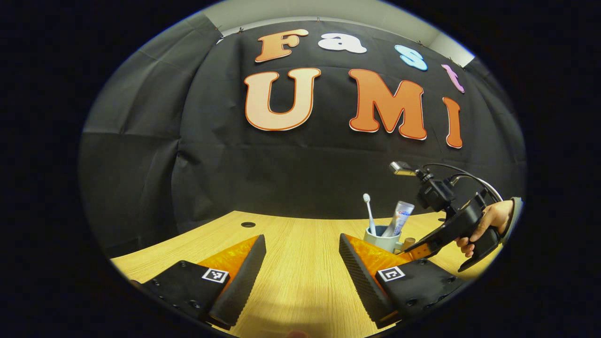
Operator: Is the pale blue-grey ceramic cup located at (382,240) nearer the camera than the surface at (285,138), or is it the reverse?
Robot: pale blue-grey ceramic cup located at (382,240)
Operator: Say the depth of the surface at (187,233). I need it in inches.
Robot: 12.9
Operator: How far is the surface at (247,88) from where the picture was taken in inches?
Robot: 22.0
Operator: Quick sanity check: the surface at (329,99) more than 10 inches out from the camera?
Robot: yes
